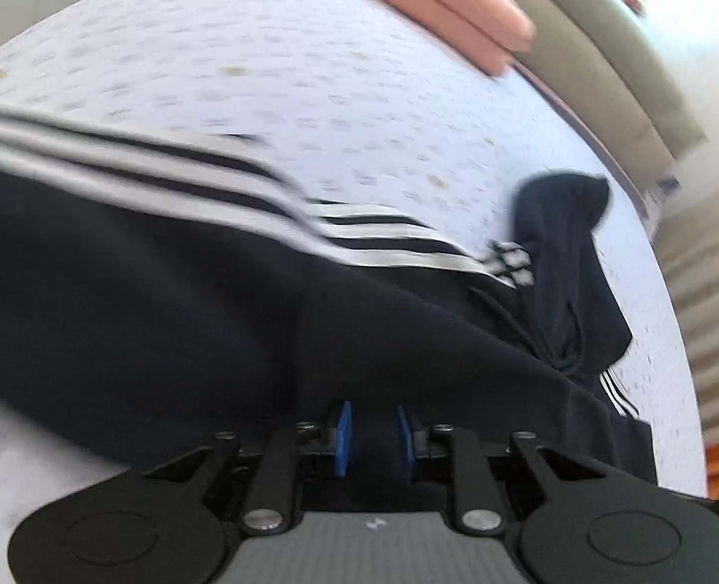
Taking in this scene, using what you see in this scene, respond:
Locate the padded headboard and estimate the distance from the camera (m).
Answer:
(625, 66), 1.122 m

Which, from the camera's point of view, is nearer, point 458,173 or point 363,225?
point 363,225

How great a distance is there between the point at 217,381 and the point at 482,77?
0.828 metres

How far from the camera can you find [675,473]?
0.460 metres

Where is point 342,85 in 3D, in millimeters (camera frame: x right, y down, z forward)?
(-19, -212, 344)

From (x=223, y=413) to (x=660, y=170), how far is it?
7.189 feet

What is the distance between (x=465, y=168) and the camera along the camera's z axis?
0.402 metres

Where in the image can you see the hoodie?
[176, 314]

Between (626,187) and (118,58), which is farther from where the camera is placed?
(626,187)

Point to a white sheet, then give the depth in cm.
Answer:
[275, 66], 30.2 cm

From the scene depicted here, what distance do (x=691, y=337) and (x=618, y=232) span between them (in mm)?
1239

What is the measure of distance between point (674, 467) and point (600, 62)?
154.1 centimetres

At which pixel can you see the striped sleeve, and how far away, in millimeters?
[185,166], 194 millimeters

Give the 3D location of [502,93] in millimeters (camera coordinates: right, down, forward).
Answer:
(317, -462, 729)

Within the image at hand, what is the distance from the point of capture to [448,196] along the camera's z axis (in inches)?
13.72

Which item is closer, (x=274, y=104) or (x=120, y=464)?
(x=120, y=464)

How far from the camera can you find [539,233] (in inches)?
15.46

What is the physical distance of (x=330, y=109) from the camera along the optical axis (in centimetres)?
31.2

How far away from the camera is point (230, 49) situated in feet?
0.922

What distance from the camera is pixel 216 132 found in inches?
8.96

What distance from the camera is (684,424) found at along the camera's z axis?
0.594m
